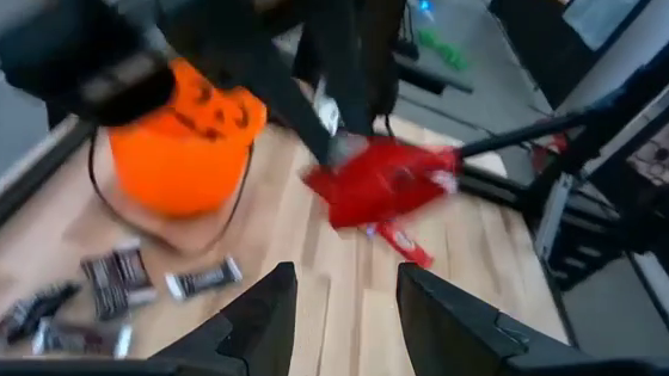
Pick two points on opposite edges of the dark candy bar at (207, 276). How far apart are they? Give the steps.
Actual size ≈ 7.7 cm
Opposite edges: (170, 289), (237, 266)
Apparent size = √((237 - 170)² + (289 - 266)²) = 71 px
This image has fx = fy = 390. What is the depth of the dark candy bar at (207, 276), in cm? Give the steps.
Distance from the camera = focal length · actual size / apparent size = 390 · 7.7 / 71 = 42.3 cm
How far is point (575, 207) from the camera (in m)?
0.77
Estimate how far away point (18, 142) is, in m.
1.54
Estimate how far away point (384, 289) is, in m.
0.51
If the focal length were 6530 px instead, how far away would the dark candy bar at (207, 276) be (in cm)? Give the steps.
Distance from the camera = focal length · actual size / apparent size = 6530 · 7.7 / 71 = 708.2 cm
